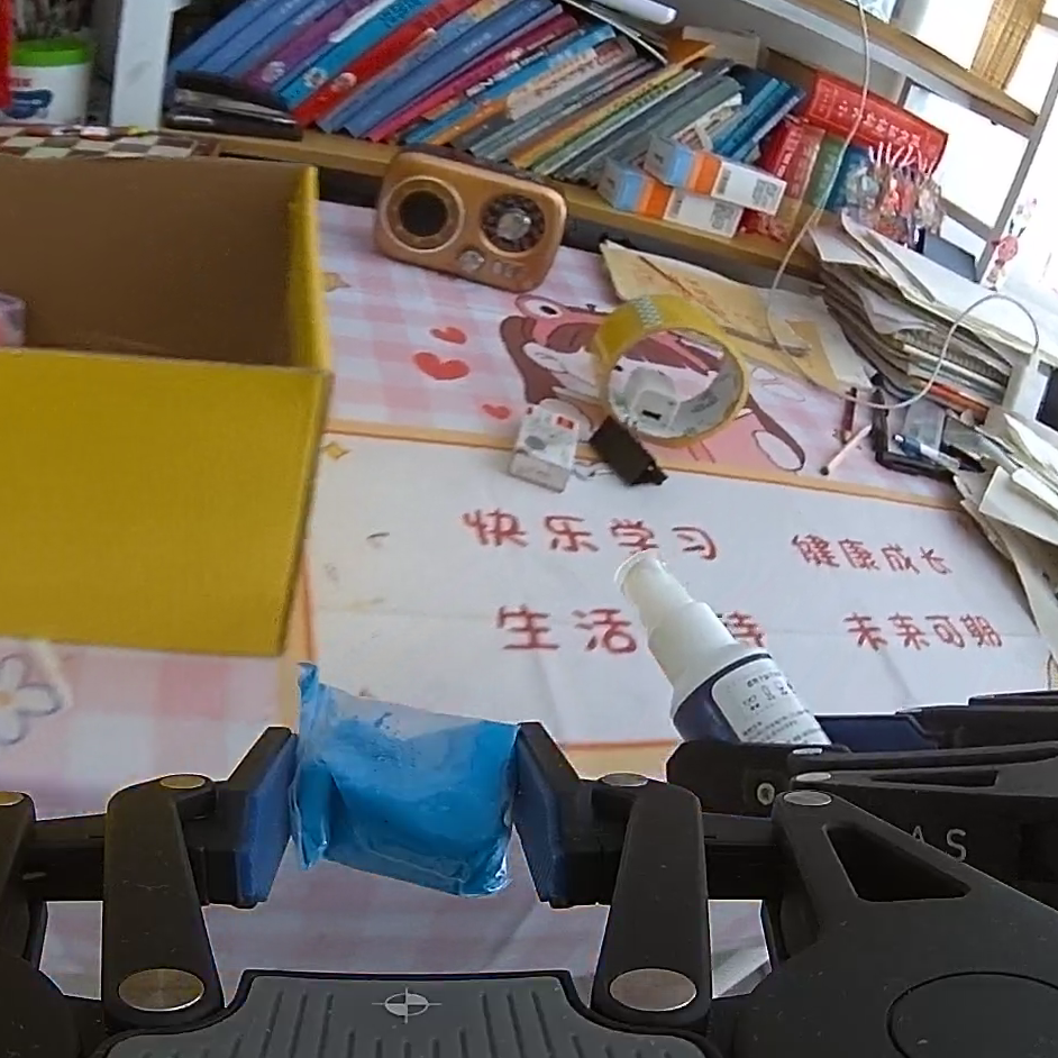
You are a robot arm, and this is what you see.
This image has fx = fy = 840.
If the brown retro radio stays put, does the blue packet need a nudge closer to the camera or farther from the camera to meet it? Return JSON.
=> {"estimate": "farther"}
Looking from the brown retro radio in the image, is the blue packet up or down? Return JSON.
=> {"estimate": "down"}
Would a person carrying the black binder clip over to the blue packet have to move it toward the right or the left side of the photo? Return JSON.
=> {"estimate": "left"}
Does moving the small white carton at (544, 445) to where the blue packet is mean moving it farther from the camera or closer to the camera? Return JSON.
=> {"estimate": "closer"}
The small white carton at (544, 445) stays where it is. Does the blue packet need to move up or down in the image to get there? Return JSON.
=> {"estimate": "up"}
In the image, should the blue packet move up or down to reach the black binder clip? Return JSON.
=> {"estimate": "up"}
